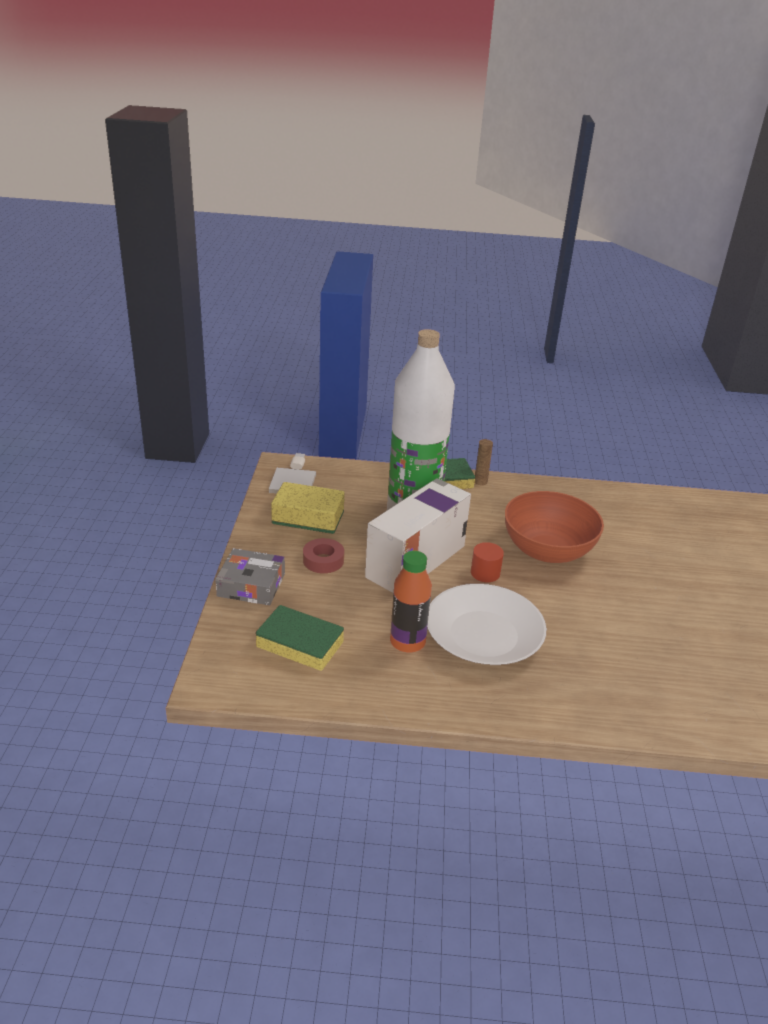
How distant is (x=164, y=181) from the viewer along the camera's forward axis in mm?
2565

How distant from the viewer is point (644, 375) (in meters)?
3.906

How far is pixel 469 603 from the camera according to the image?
1233 mm

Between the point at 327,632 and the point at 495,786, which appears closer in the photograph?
the point at 327,632

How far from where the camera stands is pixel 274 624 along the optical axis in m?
1.152

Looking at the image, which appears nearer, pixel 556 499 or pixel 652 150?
pixel 556 499

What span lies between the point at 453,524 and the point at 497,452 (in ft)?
6.625

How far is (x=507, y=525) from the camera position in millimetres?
1322

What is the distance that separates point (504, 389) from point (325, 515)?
2497mm

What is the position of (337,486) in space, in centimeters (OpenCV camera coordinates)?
(-7.8, -4.3, 148.2)

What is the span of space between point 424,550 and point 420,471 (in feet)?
0.446

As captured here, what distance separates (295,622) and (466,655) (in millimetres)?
227

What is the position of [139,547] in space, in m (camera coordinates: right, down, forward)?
(-0.747, 0.108, 2.691)

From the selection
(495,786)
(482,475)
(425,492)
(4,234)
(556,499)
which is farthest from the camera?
(4,234)

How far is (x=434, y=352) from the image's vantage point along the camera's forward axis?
125.4cm

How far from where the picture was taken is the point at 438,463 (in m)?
1.334

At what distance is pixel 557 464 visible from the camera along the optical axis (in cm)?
322.9

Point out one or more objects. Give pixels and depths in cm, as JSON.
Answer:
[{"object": "cylinder", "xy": [483, 461], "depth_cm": 148.2}]
